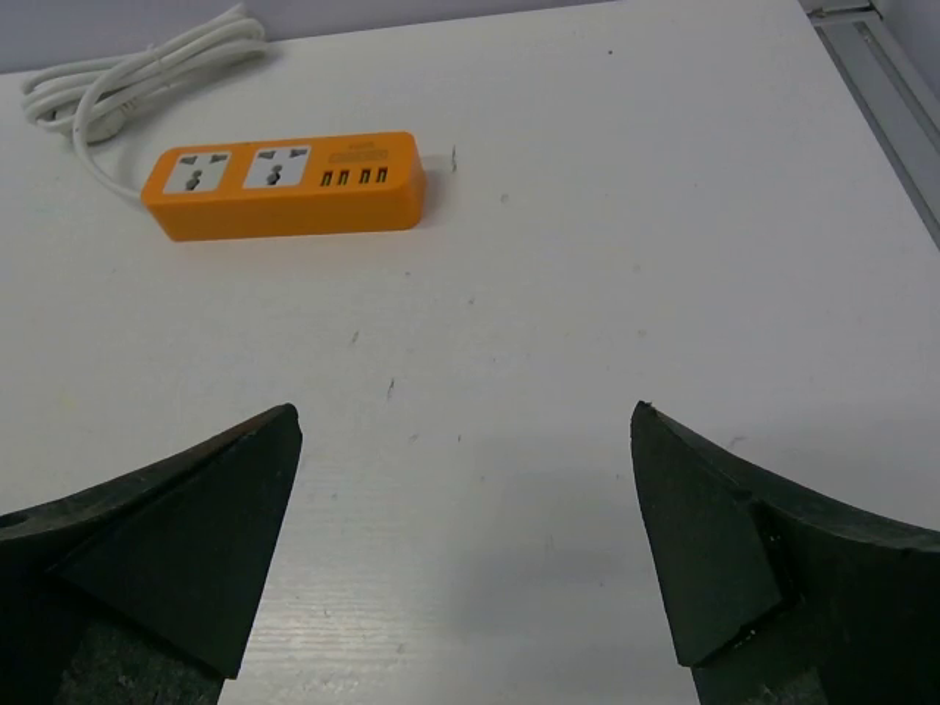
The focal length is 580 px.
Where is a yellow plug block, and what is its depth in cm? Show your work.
Pixel: (357, 182)
Opposite edges: (141, 194), (424, 179)
Apparent span = sqrt((424 - 141)^2 + (194 - 179)^2) = 283 px
Real span ≈ 16.2 cm
Depth = focal length * real span / apparent span = 580 * 16.2 / 283 = 33.2 cm
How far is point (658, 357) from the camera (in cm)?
26.5
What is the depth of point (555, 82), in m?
0.39
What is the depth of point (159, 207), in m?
0.32
